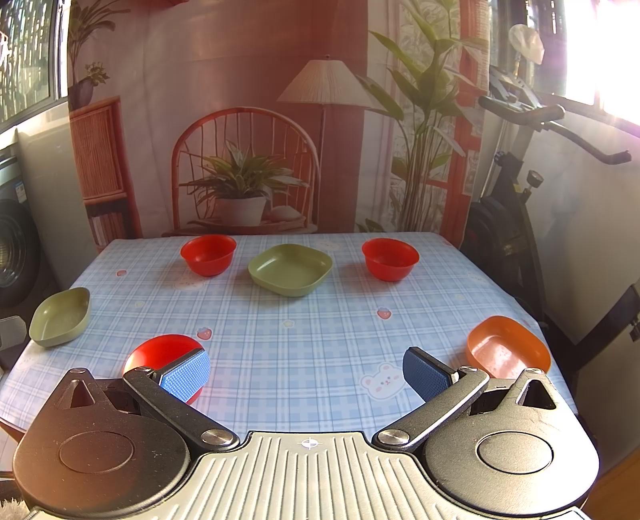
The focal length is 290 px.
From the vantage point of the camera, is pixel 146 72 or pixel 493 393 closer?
pixel 493 393

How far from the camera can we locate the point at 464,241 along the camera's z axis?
978 mm

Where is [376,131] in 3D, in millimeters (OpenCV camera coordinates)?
(186, -388, 705)

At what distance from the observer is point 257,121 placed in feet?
2.189

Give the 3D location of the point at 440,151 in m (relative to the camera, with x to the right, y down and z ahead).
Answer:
(0.385, -0.365, 0.740)

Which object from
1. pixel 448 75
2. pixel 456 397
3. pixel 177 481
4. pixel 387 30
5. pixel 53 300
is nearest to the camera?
pixel 177 481

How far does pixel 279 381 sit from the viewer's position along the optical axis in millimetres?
377

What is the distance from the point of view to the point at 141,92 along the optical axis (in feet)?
1.886

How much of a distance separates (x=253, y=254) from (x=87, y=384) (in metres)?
0.596

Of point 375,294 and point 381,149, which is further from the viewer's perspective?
point 381,149

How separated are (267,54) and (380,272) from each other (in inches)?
22.75

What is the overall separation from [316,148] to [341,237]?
0.245 meters

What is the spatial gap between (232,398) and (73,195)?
1280 millimetres

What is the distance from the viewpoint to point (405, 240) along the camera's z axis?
0.722 m

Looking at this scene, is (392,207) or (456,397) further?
(392,207)

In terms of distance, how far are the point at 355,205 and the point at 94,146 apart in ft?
2.580

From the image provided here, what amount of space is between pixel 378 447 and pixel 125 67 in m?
0.894

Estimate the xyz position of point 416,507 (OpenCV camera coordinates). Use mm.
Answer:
(18, 37, 36)

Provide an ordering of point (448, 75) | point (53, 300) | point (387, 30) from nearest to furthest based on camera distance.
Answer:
point (53, 300)
point (387, 30)
point (448, 75)

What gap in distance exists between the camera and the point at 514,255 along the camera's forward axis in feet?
2.473

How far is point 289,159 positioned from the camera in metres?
0.736

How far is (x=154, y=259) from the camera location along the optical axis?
0.633m

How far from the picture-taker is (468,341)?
1.274 ft
